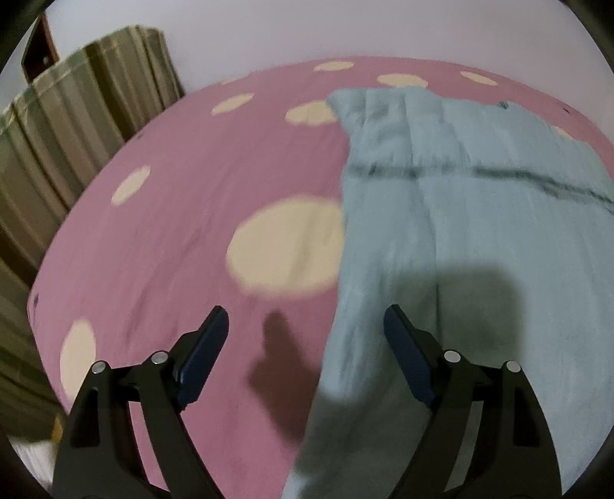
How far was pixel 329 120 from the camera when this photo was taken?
29.6 cm

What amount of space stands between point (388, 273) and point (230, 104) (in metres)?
0.524

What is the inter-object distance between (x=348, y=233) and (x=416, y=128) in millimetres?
163

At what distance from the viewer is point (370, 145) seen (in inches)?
8.20

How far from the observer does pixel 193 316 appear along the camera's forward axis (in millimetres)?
160

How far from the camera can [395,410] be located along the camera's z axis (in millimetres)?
93

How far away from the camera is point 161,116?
63.6 cm

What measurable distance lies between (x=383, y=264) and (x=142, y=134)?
82.8 cm

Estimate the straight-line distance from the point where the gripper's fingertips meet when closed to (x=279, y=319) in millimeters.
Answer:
25

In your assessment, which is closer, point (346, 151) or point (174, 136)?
point (346, 151)

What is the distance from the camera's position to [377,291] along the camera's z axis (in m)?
0.128

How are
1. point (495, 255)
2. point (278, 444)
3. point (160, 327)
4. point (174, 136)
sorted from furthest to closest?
point (174, 136), point (160, 327), point (495, 255), point (278, 444)

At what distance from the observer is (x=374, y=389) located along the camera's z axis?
0.331 feet

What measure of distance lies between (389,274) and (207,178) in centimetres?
24.4

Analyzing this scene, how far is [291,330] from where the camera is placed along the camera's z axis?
0.140 m

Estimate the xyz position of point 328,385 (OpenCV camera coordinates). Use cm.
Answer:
(1.2, 7.2, 10.9)

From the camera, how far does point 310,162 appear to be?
239 mm

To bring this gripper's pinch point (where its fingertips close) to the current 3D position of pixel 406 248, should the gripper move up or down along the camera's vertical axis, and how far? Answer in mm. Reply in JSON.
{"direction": "up", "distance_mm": 36}

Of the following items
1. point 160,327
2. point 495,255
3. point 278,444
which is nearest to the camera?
point 278,444

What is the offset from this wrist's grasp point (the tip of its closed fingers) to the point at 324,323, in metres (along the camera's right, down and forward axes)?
(0.011, 0.010, 0.009)

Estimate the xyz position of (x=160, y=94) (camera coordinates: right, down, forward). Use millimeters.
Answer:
(-596, -634, 652)

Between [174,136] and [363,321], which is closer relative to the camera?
[363,321]

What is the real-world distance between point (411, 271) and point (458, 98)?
415 mm

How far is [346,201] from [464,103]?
0.290m

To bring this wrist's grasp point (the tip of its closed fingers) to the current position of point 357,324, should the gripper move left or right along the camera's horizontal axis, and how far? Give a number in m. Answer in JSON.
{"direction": "right", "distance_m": 0.028}

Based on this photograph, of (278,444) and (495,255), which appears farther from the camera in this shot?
(495,255)

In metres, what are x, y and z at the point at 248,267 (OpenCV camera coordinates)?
(-0.045, 0.013, 0.175)
